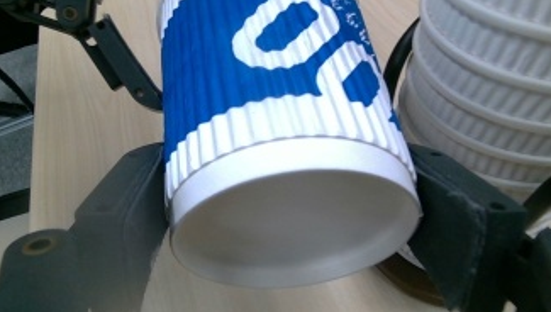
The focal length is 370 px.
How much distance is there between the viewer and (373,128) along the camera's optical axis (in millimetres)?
72

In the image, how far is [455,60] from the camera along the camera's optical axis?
0.117 metres

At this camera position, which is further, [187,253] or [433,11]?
[433,11]

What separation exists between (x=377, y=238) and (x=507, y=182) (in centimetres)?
7.6

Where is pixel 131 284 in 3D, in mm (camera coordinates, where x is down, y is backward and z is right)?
(23, -66, -26)

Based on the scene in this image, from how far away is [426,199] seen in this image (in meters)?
0.084

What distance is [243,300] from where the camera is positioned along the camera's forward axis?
0.221 m

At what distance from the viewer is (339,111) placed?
0.070 meters

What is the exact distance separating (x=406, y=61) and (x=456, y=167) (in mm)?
78

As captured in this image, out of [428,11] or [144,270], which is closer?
[144,270]

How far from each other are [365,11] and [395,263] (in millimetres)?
265

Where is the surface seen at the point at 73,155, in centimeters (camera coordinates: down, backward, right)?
(-0.1, -30.0, -17.1)

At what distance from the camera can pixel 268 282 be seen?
0.092m

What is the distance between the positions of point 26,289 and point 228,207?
0.034 meters

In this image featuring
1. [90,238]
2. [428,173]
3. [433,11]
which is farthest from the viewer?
[433,11]

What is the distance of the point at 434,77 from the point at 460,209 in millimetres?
70

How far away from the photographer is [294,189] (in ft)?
0.220

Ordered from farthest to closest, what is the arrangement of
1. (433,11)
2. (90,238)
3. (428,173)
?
(433,11)
(428,173)
(90,238)

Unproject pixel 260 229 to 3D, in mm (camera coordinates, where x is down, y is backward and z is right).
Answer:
(15, -78, -3)

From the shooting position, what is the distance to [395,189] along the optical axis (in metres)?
0.072

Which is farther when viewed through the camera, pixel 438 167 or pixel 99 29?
pixel 99 29

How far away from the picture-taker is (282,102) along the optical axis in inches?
2.72
